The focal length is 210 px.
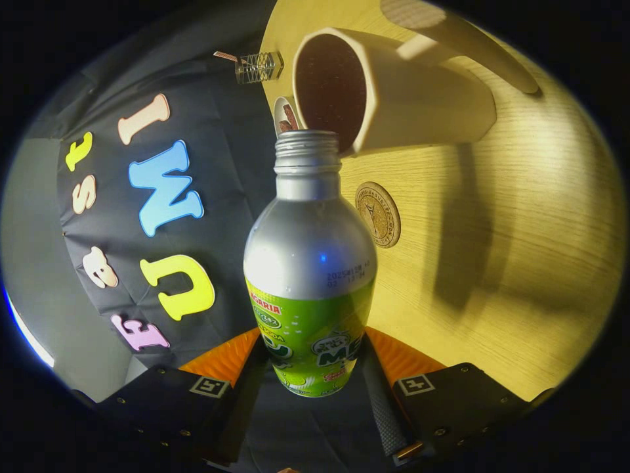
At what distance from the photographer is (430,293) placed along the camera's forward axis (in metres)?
0.262

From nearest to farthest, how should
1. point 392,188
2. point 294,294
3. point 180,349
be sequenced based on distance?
point 294,294
point 392,188
point 180,349

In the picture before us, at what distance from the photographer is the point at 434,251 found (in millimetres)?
234

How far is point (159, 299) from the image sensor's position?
2.375ft

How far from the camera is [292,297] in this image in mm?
82

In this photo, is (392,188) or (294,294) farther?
(392,188)

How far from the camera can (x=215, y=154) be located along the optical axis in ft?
2.173

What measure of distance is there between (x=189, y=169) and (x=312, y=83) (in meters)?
0.712

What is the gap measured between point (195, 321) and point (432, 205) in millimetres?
992

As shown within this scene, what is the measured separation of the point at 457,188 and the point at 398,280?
220 mm

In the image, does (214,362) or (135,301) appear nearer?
(214,362)

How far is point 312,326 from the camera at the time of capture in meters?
0.088

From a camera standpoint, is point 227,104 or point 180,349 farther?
point 180,349

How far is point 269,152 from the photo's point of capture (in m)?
0.702

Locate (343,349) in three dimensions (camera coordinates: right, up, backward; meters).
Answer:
(0.016, -0.071, -0.103)

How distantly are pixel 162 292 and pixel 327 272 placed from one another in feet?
3.131

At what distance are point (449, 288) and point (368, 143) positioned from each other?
223 millimetres

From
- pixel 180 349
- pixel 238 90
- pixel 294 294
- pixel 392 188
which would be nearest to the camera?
pixel 294 294

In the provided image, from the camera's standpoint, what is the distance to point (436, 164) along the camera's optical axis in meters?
0.182

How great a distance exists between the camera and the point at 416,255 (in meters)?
0.273

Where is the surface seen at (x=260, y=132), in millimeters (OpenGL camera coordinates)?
(-194, 433, -676)

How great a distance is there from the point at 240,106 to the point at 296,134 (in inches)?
31.47

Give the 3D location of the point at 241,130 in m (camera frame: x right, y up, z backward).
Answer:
(-0.262, 0.443, -0.660)
